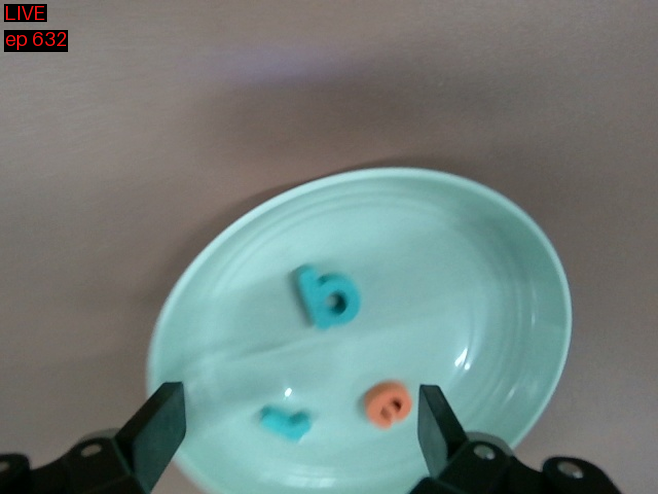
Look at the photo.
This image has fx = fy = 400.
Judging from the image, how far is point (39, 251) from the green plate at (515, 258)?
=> Around 21.2 cm
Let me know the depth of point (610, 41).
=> Around 17.3 cm
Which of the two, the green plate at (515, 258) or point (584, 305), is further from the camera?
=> Point (584, 305)
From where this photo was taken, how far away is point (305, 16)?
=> Around 15.3 cm
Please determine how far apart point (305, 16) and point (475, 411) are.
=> Around 21.6 cm
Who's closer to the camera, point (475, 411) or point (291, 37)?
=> Point (291, 37)
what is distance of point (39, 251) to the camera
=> Around 17.0 cm
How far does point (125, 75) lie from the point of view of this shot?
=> Around 15.1 cm
